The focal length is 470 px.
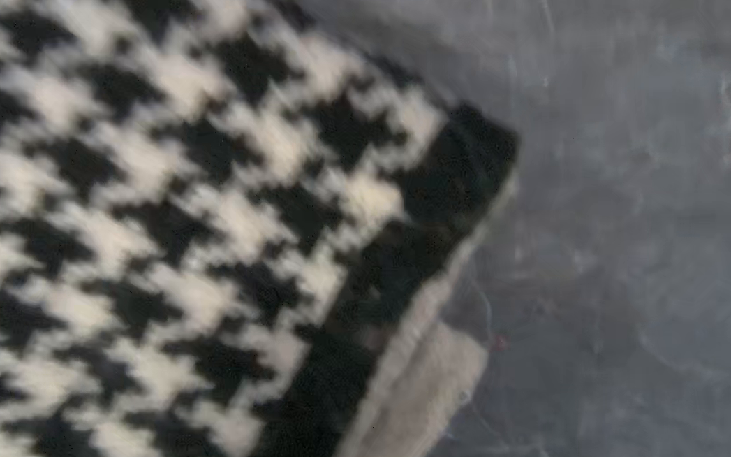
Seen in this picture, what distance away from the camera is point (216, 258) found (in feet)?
0.367

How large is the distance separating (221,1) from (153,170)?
4.3 centimetres

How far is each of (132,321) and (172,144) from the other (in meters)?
0.041

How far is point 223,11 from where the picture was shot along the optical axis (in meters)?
0.120

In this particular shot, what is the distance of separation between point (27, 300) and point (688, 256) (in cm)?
18.0

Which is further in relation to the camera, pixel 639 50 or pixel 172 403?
pixel 639 50

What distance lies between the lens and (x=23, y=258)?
0.106m

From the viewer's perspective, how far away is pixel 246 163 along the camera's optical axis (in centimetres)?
11.5

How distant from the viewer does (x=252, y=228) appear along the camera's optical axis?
11.4cm

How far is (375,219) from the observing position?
0.395ft

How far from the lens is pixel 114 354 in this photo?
0.107 meters

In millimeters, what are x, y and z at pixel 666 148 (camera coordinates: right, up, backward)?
(86, 20, -151)

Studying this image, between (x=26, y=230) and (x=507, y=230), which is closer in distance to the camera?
(x=26, y=230)

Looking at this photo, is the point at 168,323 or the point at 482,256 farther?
the point at 482,256

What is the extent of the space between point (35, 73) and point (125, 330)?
0.062m

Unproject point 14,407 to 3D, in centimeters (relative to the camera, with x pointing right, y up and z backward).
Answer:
(-8.6, -4.1, -10.2)

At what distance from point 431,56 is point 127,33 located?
0.280 feet

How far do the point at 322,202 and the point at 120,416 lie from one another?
0.232 feet

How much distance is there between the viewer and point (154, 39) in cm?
11.5

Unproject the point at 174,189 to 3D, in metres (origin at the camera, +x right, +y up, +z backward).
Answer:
(-0.047, 0.009, -0.112)

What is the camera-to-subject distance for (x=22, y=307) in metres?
0.104
